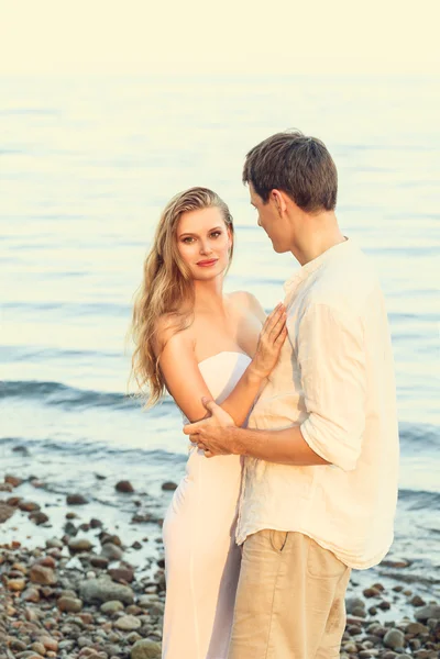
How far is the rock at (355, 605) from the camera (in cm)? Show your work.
Opposite edges: (345, 607), (365, 607)
Real size ≈ 11.9 cm
Size in the image = 365 - 345 = 20 px
Focal length ≈ 1150 px
Distance = focal length * real size / size in the image = 1150 * 11.9 / 20 = 684.2 cm
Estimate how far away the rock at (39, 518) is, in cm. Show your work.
Opposite edges: (28, 518), (48, 518)
Real size ≈ 14.7 cm
Size in the image = 48 - 28 = 20 px
Distance = focal length * real size / size in the image = 1150 * 14.7 / 20 = 845.2 cm
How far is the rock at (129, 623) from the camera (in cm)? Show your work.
Opposite edges: (113, 624), (141, 624)
Real size ≈ 16.1 cm
Size in the image = 141 - 113 = 28 px
Distance = focal length * real size / size in the image = 1150 * 16.1 / 28 = 661.2 cm
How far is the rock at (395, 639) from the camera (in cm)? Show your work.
Opposite edges: (394, 628), (394, 650)
Real size ≈ 12.6 cm
Size in the image = 650 - 628 = 22 px
Distance = focal length * real size / size in the image = 1150 * 12.6 / 22 = 658.6 cm
